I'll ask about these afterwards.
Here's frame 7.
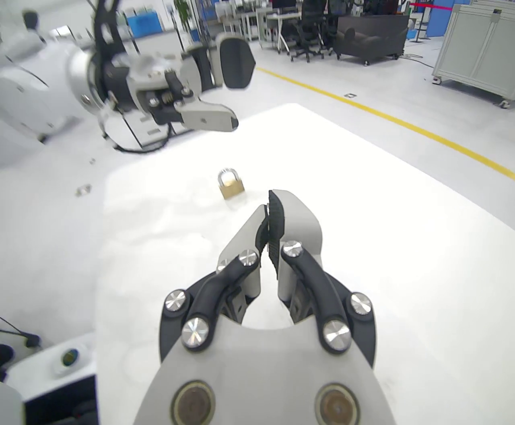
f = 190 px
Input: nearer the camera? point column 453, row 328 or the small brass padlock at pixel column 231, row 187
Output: point column 453, row 328
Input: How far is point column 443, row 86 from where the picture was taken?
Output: 213.9 centimeters
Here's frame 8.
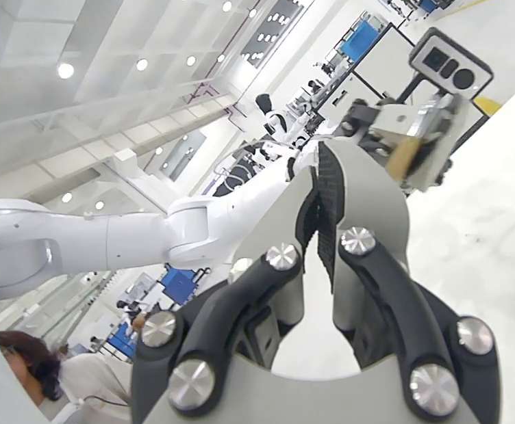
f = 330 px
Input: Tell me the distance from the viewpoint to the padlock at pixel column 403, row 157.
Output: 16.0 centimeters
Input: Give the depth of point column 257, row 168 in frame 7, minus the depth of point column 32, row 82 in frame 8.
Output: -332.3 centimeters
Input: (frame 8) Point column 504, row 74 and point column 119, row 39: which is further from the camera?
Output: point column 119, row 39
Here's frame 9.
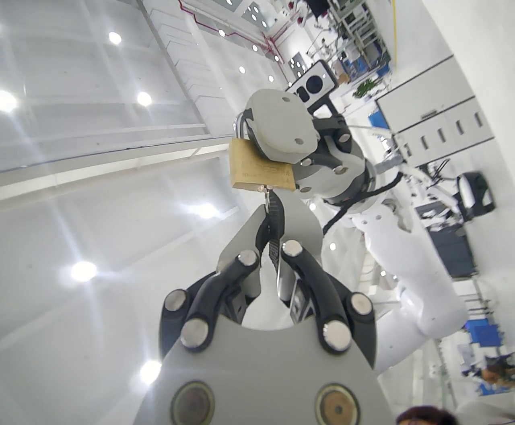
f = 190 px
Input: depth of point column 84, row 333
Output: 204.1 centimeters
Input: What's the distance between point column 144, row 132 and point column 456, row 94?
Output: 453.5 centimeters
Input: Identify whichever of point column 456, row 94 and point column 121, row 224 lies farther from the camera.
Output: point column 121, row 224
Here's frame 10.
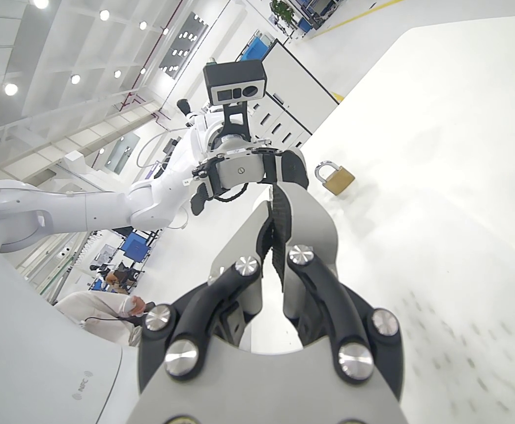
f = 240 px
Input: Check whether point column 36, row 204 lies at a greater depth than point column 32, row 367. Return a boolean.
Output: true
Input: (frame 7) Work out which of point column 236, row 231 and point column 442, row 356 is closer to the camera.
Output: point column 442, row 356
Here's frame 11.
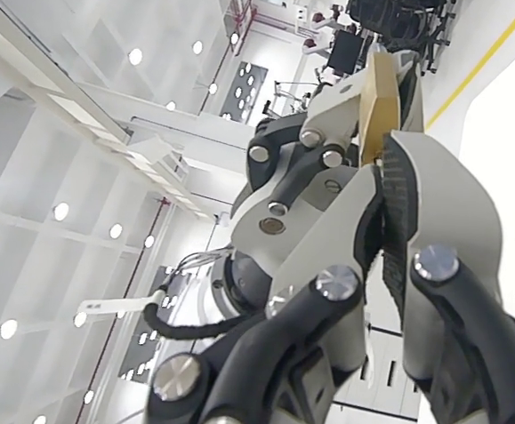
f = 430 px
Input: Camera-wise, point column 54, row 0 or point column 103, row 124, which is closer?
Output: point column 54, row 0
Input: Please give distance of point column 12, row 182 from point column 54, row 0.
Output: 171.5 centimeters
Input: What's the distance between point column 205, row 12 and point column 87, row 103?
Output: 327.2 centimeters
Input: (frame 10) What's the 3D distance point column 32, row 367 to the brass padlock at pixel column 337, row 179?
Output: 51.9 centimeters
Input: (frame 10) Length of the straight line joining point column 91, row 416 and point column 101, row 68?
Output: 584.2 centimeters
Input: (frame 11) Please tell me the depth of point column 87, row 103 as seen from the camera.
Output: 442.3 centimeters
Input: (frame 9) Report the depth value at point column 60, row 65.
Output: 309.5 centimeters
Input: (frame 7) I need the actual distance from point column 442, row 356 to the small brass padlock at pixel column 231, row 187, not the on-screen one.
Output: 36.1 centimeters
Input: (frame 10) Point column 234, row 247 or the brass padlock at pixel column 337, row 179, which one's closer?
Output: point column 234, row 247
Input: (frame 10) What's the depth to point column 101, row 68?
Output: 431.7 centimeters
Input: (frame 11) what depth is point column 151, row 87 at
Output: 629.4 centimeters
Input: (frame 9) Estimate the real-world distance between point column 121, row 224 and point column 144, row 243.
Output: 47.9 centimeters
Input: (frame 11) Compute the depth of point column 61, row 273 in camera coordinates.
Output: 538.9 centimeters
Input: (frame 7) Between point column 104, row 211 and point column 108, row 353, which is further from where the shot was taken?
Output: point column 104, row 211
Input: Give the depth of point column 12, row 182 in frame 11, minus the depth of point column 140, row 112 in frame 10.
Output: -111.5 centimeters
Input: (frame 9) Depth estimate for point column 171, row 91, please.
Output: 430.6 centimeters
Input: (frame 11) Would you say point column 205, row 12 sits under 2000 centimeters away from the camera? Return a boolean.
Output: true
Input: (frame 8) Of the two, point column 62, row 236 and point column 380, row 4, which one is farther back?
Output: point column 380, row 4
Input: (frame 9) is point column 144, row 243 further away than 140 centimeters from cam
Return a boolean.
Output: true
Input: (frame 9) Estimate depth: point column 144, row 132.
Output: 372.6 centimeters
